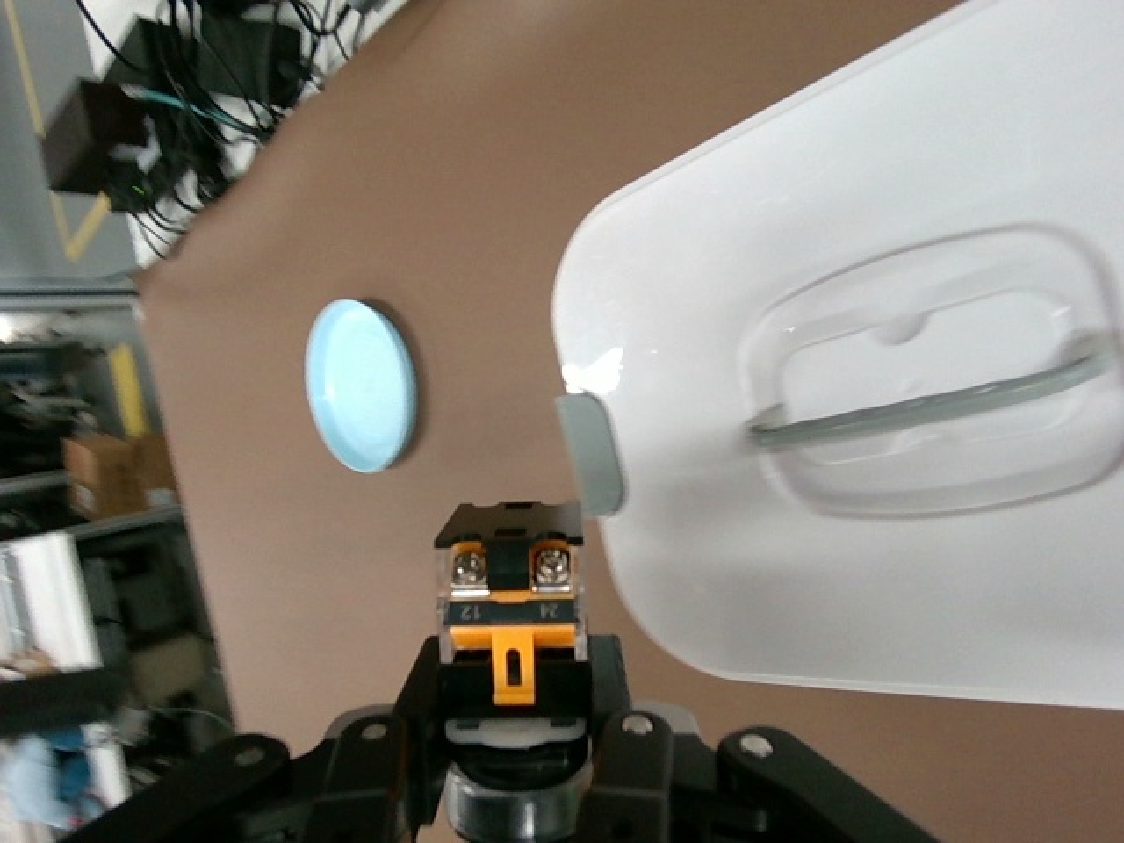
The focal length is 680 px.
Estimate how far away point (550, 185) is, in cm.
53.5
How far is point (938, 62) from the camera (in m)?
0.224
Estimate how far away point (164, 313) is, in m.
1.075
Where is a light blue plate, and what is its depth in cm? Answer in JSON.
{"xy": [360, 381], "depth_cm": 72.9}
